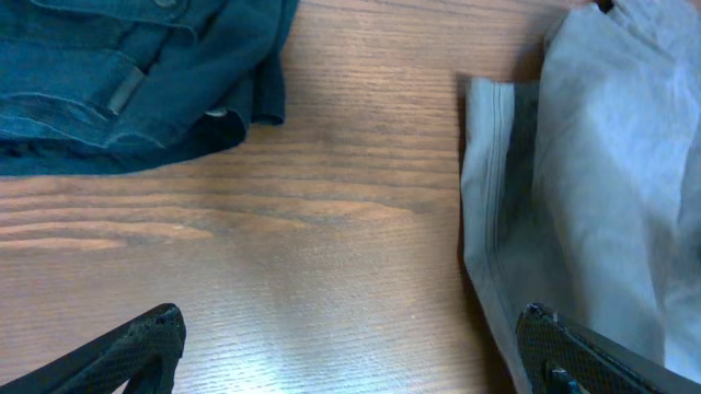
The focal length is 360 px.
Tell me the sideways distance I'd have to cover to line up with the cloth near column 142, row 78.
a. 5.0 in to the left
b. 5.0 in to the right

a.

For the gripper to line up with the cloth near column 142, row 78, what vertical move in the gripper's own frame is needed?
a. 1.7 in up
b. 1.7 in down

a.

how far till the fingertips are even with the cloth near column 142, row 78
a. 3.1 in
b. 6.0 in
c. 0.8 in
d. 1.6 in

b.

